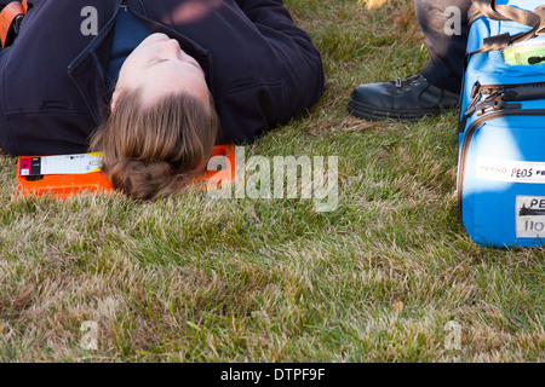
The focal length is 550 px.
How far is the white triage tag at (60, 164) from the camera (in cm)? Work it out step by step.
Endpoints: (18, 167), (101, 162)
True size ≈ 36.7 cm
Size in the image = √((101 − 18)² + (167 − 162)²) = 83 px
Depth = focal length × true size ÷ size in the image = 550 × 36.7 ÷ 83 = 243.2 cm
